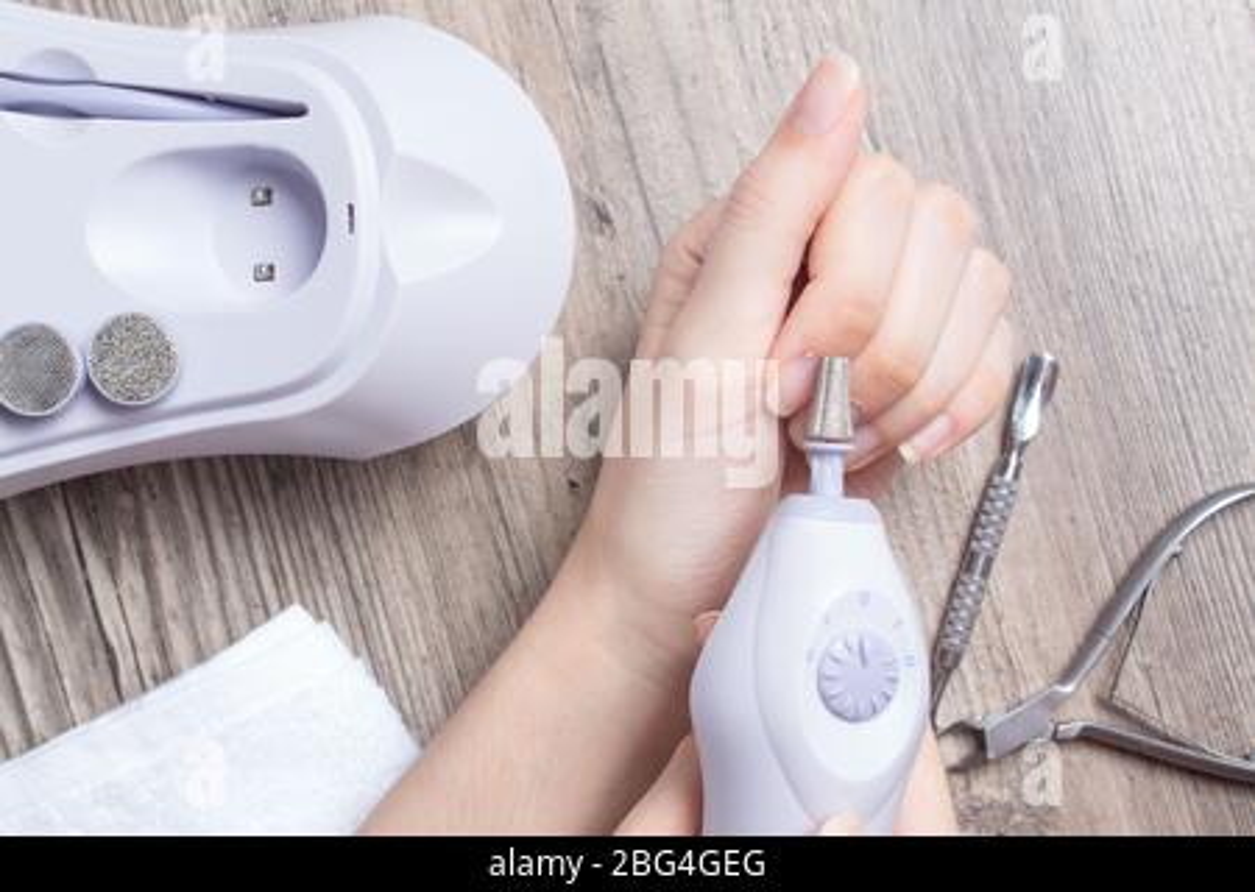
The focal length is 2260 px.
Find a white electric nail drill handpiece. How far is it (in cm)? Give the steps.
Location: (815, 662)
Endpoints: (793, 834), (843, 360)
Size in pixels = sqrt((843 - 793)^2 + (834 - 360)^2) = 477 px
Actual size: about 10.5 cm
Depth = focal length * actual size / size in pixels = 2260 * 10.5 / 477 = 49.7 cm
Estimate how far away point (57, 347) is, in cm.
54.5
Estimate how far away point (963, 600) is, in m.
0.60
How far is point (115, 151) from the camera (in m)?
0.55
